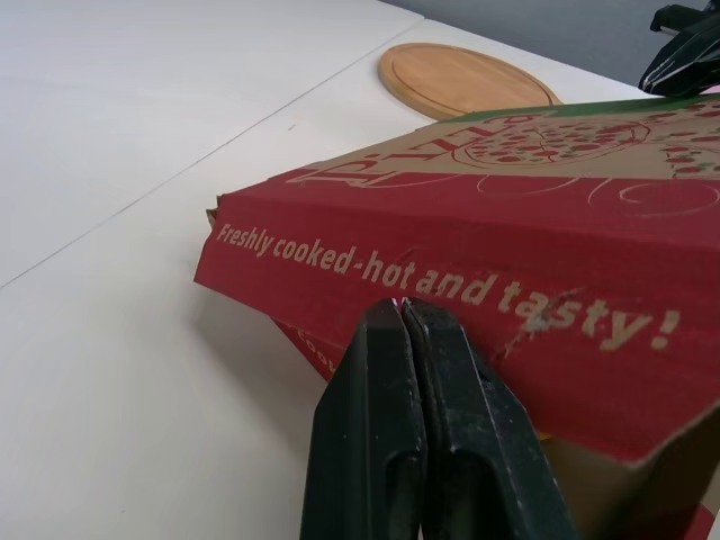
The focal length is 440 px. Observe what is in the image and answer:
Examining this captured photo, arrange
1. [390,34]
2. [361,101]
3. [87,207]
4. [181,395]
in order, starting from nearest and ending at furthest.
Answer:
1. [181,395]
2. [87,207]
3. [361,101]
4. [390,34]

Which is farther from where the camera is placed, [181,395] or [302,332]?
[181,395]

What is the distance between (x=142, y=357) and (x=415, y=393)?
16.3 cm

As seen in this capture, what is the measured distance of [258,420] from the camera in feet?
0.58

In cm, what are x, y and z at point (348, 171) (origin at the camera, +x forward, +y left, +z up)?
(18.8, 0.6, 4.1)

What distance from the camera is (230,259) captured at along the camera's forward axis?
0.583ft

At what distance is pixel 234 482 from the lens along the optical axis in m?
0.16

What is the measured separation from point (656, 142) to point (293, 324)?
0.14 meters

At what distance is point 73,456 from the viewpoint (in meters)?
0.16

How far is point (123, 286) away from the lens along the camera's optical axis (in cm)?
21.6

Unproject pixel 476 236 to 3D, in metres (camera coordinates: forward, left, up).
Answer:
(0.104, -0.027, 0.008)

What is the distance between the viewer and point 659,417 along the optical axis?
0.07 m

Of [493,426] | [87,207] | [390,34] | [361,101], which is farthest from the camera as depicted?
[390,34]

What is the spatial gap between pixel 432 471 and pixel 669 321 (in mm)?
46

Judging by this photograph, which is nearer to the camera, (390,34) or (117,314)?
(117,314)

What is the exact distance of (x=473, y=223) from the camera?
0.350ft

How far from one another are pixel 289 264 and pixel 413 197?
0.05 meters

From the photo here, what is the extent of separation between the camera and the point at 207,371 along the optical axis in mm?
190

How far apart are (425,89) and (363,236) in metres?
0.36

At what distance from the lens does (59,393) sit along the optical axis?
173 millimetres

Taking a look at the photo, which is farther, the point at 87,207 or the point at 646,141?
the point at 87,207

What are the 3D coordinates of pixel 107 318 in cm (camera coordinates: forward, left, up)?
(20.1, 11.6, -2.3)

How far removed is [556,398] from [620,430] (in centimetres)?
1.0
